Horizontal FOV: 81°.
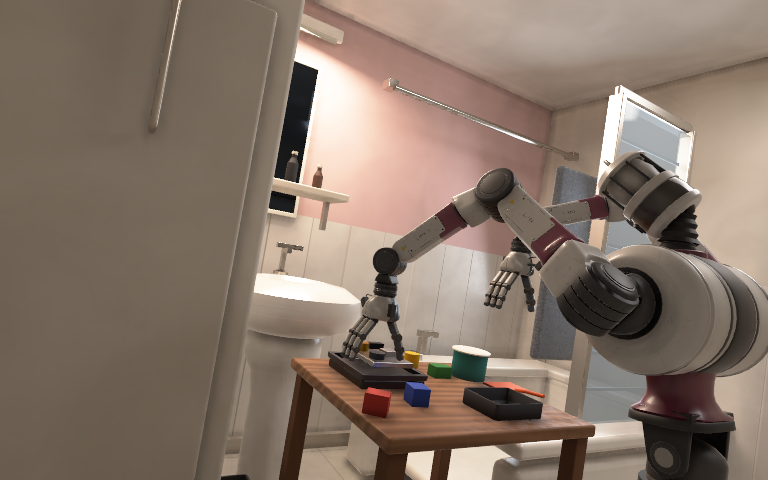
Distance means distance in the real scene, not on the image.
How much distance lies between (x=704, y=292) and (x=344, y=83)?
2376mm

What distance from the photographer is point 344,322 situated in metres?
1.730

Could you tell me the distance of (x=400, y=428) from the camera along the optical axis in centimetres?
101.4

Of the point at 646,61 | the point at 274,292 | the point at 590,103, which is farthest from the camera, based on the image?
the point at 590,103

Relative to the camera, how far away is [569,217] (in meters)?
1.229

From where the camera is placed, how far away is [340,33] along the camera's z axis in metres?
2.628

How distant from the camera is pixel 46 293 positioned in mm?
855

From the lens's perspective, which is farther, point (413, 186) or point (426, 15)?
point (413, 186)

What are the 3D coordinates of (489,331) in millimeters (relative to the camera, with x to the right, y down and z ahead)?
(795, 689, 3397)

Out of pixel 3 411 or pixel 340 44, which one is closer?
pixel 3 411

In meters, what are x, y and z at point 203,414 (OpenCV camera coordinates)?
(-0.402, 0.389, 1.005)

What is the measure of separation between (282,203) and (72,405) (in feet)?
5.757

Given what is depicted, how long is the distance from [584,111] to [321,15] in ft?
6.681

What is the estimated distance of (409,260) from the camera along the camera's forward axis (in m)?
1.106

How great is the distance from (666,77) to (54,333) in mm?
3311

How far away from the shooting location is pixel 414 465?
2.215m

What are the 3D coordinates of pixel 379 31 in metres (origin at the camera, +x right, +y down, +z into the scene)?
(-0.028, -1.307, 2.828)

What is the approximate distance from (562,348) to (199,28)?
2691 mm

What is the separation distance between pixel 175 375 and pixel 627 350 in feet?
2.954

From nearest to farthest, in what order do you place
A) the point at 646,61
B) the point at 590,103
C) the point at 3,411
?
the point at 3,411 → the point at 646,61 → the point at 590,103

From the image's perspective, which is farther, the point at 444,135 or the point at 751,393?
the point at 444,135

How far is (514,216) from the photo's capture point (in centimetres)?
92.5

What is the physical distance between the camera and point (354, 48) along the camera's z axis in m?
2.753
